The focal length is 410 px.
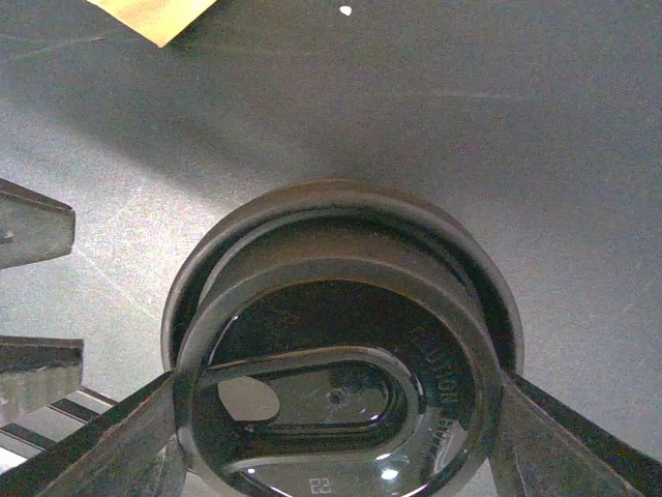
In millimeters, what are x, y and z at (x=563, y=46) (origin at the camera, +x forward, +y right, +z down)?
(163, 96, -83)

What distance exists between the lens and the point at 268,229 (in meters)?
0.093

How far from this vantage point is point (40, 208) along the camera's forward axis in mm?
103

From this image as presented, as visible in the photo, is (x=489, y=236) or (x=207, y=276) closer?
(x=207, y=276)

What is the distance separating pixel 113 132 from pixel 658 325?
268mm

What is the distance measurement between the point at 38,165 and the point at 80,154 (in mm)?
23

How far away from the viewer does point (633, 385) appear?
0.193 m

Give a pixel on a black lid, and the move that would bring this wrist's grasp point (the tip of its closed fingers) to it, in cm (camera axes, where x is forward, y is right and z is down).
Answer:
(337, 363), offset (-0.7, 0.0, -0.8)

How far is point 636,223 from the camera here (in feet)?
0.577

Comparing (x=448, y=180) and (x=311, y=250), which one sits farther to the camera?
(x=448, y=180)

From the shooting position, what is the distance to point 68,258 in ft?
0.666

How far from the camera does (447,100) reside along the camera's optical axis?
0.563 feet

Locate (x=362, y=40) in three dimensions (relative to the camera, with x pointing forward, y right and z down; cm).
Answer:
(16.9, 1.5, -8.8)

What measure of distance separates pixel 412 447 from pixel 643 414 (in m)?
0.175

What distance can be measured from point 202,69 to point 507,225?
0.152 m

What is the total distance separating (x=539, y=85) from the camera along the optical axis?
0.167 metres

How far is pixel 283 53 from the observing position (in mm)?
173

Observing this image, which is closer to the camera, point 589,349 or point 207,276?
point 207,276
